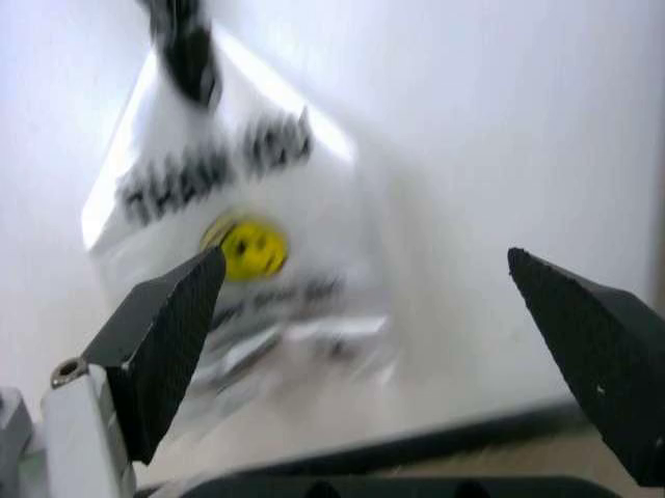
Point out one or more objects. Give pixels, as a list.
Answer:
- silver socket-head screw (65,372)

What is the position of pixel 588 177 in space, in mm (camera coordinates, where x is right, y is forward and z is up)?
(316, 407, 67)

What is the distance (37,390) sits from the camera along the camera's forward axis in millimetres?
559

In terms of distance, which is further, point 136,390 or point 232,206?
point 232,206

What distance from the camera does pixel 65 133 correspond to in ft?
1.387

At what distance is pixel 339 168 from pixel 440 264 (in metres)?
0.180

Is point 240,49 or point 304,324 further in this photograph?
point 304,324

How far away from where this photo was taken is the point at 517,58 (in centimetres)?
37.1

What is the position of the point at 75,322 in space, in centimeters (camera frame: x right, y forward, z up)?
(-39.1, 51.3, -8.2)

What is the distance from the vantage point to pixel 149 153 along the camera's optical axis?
0.380 m

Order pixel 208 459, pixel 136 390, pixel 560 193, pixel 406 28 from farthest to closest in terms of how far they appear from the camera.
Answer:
1. pixel 208 459
2. pixel 560 193
3. pixel 406 28
4. pixel 136 390

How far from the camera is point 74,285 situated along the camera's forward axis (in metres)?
0.493

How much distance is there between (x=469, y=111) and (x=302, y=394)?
0.384 meters

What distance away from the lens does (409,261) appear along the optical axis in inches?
17.74

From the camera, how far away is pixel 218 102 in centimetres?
37.7

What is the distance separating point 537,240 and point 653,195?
137 millimetres

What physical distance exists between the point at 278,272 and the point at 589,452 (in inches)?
19.88

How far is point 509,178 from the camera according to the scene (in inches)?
16.20
